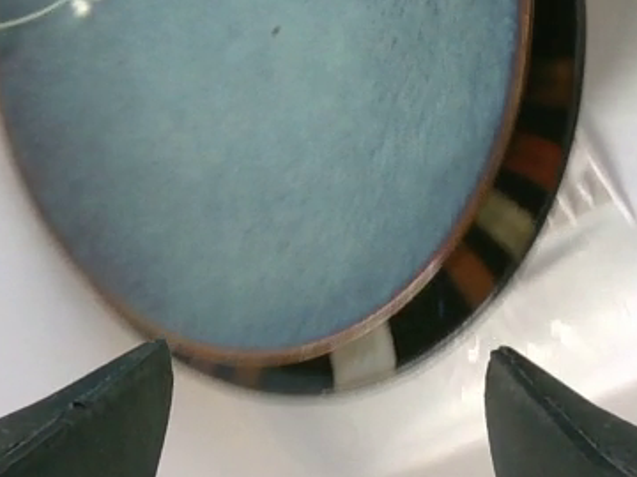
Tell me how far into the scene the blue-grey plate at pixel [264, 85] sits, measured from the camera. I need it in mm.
237
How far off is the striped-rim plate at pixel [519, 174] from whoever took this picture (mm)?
192
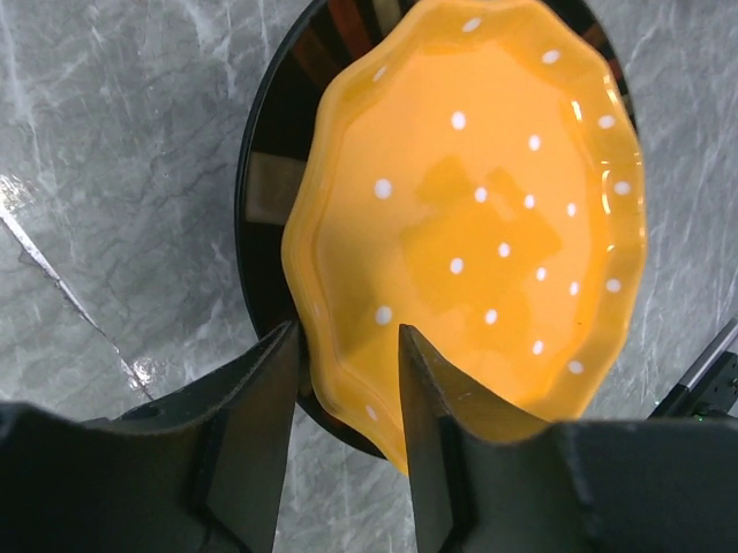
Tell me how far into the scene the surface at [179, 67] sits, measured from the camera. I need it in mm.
168
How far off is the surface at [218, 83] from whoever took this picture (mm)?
176
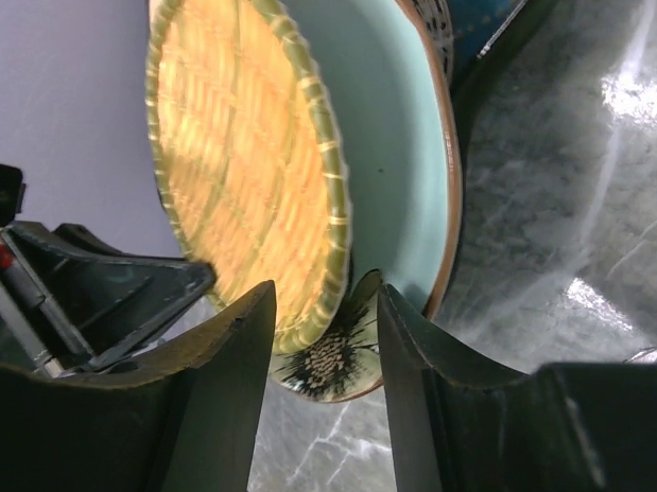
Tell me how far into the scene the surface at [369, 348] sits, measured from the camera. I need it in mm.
165
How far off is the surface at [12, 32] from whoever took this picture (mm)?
421
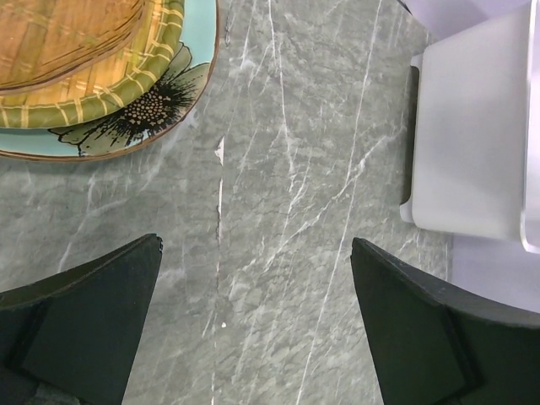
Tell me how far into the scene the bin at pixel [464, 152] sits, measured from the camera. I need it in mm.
457
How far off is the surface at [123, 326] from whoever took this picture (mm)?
112
